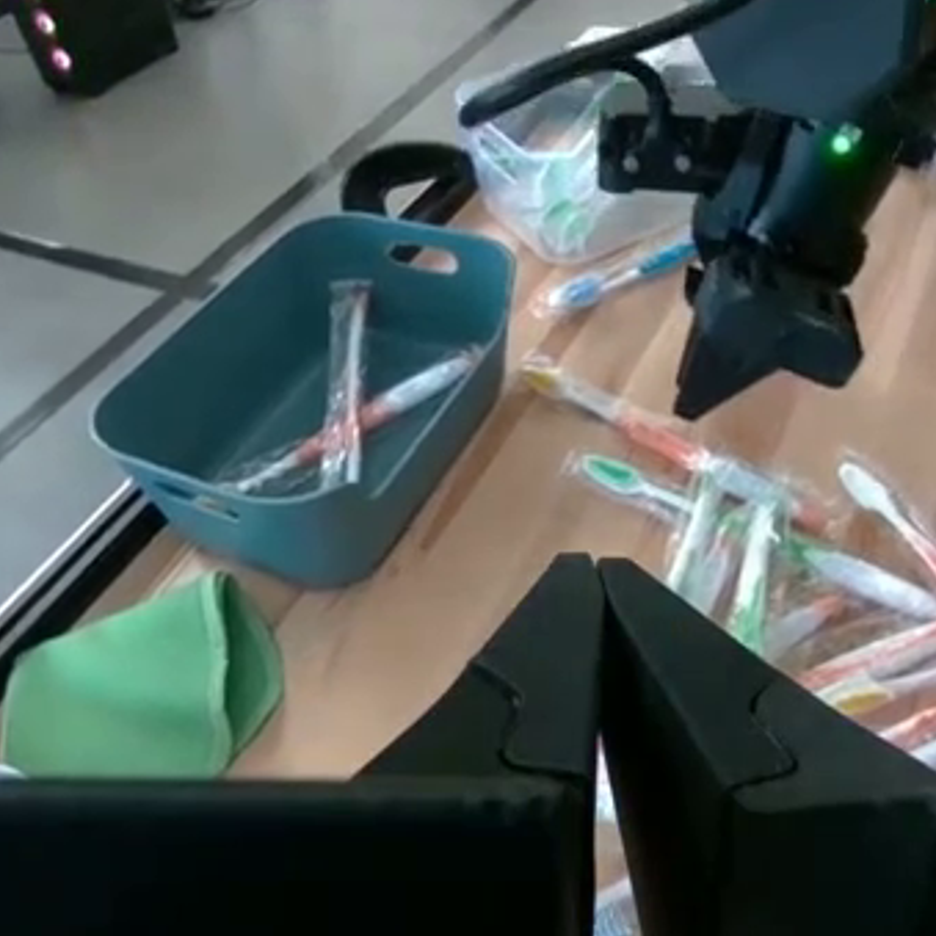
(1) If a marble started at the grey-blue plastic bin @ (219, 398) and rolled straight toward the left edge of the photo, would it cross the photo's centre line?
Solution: no
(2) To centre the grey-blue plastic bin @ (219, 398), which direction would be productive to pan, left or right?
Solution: left
